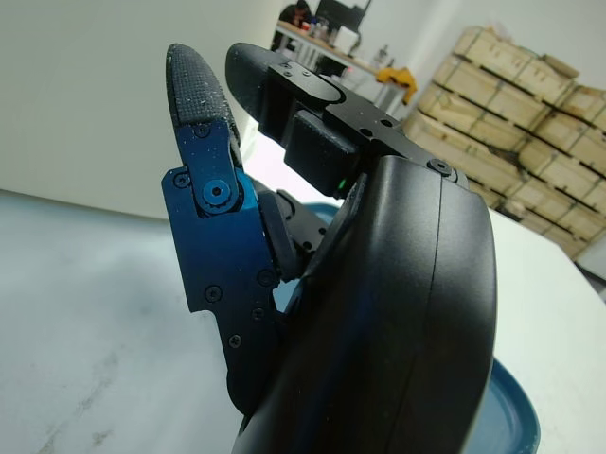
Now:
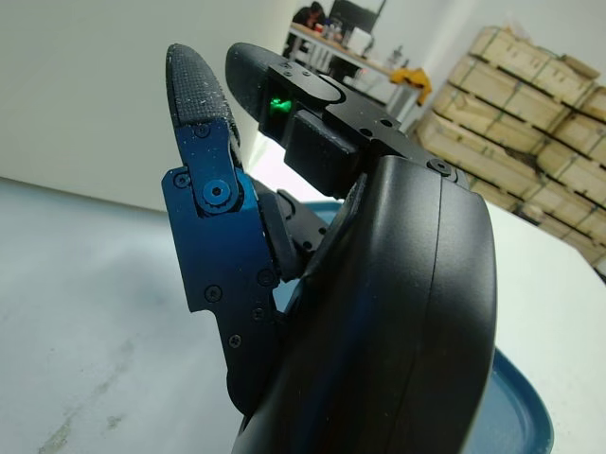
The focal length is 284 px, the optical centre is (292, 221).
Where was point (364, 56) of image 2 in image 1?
[350, 55]
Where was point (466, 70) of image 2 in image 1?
[450, 69]
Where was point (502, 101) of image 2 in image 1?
[485, 100]
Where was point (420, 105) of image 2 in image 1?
[406, 104]
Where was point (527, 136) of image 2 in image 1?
[510, 134]
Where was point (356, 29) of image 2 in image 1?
[342, 28]
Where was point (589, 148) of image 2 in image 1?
[569, 146]
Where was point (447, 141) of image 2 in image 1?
[432, 139]
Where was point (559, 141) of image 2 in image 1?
[540, 139]
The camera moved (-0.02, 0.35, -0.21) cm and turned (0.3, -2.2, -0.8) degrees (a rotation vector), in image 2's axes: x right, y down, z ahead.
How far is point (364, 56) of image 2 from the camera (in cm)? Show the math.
Same point in image 1: (350, 55)
Lens distortion: small
Corrected for the turn = (350, 55) rotated by (-0.3, 2.2, 0.8) degrees = (364, 56)
Shift in x = 364 - 364 = 0 px, too small to triangulate
Estimated depth ≈ 333.2 cm
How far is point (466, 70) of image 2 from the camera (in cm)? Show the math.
Same point in image 1: (450, 69)
Lens distortion: small
Corrected for the turn = (450, 69) rotated by (-0.3, 2.2, 0.8) degrees = (466, 70)
Shift in x = 466 - 466 = 0 px, too small to triangulate
Estimated depth ≈ 259.5 cm
